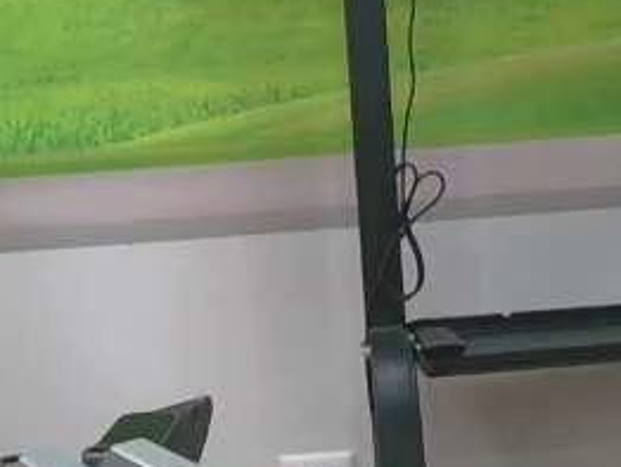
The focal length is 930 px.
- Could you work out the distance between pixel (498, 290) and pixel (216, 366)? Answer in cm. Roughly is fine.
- approximately 33 cm
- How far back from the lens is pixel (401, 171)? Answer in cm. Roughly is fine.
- approximately 103 cm
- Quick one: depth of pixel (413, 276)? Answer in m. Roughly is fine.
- approximately 1.06 m
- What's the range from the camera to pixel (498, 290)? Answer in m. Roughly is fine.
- approximately 1.06 m
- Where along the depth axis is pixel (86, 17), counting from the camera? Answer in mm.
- approximately 1071 mm
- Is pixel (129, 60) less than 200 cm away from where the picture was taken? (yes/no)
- yes
